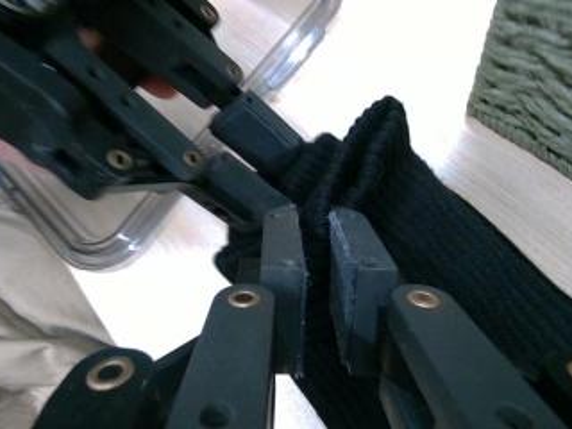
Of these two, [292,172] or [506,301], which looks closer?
[506,301]

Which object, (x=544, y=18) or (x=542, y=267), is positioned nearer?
(x=544, y=18)

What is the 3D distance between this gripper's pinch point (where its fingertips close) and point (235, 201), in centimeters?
3.1

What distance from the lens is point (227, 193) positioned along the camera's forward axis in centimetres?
12.9

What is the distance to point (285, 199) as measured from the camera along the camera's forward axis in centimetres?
12.7

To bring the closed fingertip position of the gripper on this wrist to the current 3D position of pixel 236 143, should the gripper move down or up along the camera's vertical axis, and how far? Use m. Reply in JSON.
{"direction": "up", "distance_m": 0.032}

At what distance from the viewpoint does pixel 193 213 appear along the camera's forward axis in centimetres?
18.1

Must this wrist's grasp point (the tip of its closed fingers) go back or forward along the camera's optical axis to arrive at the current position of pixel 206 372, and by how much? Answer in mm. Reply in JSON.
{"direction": "back", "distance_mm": 61}

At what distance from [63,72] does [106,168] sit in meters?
0.03

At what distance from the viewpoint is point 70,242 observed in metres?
0.19

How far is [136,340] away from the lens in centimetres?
16.8

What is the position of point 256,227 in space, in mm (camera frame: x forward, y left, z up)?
(128, 10, -4)

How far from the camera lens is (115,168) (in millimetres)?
104

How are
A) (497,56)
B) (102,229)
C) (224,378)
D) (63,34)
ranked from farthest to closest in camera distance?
(102,229) > (497,56) > (63,34) > (224,378)

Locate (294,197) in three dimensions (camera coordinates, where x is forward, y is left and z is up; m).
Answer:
(0.131, -0.003, 0.006)

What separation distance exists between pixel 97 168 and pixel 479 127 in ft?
0.47

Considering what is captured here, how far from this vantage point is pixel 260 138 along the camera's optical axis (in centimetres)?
14.1

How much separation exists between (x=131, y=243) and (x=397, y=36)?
15.9 cm

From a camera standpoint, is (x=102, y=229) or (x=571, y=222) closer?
(x=571, y=222)

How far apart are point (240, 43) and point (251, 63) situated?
16mm

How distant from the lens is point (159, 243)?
7.09 inches

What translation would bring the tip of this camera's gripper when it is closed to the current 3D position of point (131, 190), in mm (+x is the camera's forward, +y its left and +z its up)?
(2, 52, 14)

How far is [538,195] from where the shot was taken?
14.7 centimetres

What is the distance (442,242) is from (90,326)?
212 millimetres

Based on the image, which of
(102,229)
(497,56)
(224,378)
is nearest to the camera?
(224,378)

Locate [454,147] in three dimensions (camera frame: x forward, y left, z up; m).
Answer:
(0.161, -0.069, 0.028)

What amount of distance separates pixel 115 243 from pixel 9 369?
0.10 m
